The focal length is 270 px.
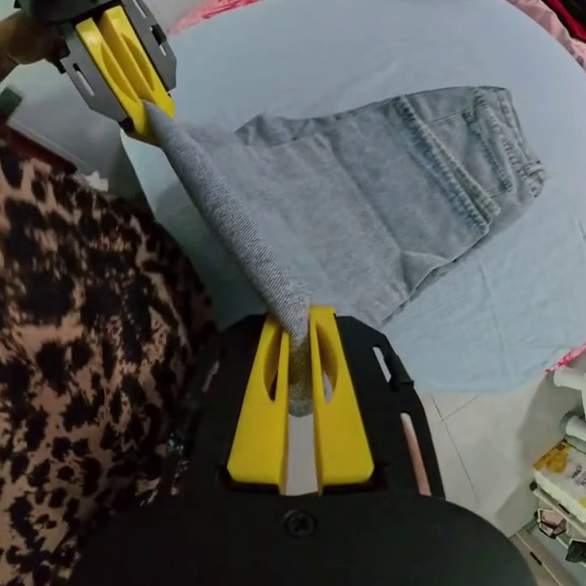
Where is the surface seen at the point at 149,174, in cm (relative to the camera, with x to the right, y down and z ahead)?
(-25.3, -21.3, 41.2)

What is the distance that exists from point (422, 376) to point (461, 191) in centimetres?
29.2

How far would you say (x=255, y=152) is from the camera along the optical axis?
37.8 cm

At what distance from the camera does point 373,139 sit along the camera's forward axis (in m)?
0.366

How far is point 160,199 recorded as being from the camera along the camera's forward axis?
402 millimetres

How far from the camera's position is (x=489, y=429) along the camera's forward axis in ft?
4.363

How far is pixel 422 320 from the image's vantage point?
0.363 meters

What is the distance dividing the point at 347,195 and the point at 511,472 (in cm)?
231.8

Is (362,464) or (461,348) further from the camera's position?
(461,348)

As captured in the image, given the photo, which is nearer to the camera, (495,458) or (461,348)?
(461,348)

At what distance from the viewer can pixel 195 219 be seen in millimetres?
386

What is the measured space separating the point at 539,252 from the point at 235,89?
612 millimetres

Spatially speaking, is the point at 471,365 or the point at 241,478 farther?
the point at 471,365

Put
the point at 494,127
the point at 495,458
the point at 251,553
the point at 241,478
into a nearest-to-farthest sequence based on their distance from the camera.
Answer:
1. the point at 251,553
2. the point at 241,478
3. the point at 494,127
4. the point at 495,458

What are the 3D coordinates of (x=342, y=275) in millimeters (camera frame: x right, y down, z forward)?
(68, -25, 364)

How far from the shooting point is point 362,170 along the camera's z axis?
36.8 centimetres

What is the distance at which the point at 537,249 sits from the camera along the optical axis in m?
0.349

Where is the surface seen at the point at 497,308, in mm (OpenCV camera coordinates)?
(329, 18, 354)

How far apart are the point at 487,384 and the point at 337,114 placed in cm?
50.4

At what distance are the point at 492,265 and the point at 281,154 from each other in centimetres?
37.2

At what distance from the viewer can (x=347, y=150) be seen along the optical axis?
37.0 centimetres

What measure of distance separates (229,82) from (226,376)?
1.767ft

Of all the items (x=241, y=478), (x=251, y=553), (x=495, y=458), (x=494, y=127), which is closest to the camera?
(x=251, y=553)
